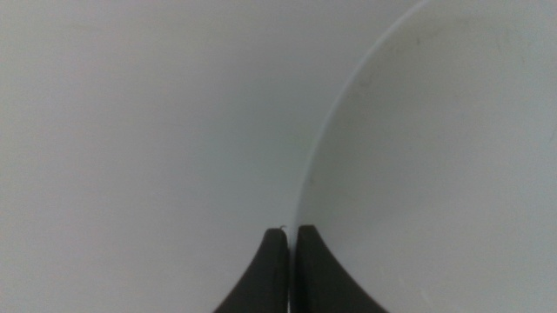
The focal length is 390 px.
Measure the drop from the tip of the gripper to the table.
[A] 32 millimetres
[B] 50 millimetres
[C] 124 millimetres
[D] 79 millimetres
[C]

